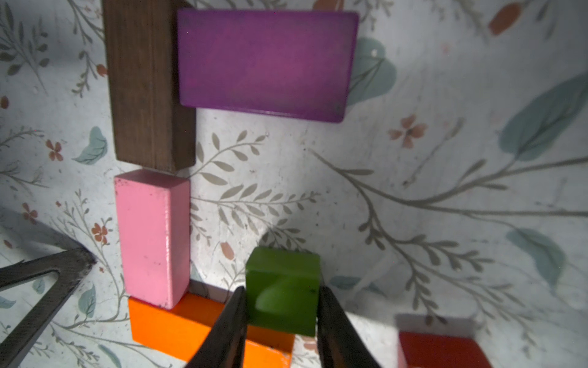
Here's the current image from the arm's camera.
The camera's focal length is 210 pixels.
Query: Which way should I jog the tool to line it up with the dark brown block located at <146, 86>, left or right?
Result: left
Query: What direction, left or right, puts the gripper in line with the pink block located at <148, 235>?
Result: left
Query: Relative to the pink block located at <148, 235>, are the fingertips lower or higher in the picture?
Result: lower
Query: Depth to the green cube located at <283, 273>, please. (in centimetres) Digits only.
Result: 8.1
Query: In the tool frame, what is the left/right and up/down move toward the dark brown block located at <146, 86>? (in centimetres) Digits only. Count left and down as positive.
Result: [5.2, -8.3]
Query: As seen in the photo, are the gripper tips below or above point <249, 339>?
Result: above
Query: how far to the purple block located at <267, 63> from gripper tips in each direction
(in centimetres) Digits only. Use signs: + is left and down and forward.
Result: [0.6, -8.9, 1.1]
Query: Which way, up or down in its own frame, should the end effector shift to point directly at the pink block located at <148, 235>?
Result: up
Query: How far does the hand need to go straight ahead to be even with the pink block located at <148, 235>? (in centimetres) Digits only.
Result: 1.1
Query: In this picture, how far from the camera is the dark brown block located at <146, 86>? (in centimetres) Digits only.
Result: 7.7
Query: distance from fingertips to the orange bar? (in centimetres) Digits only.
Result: 5.9
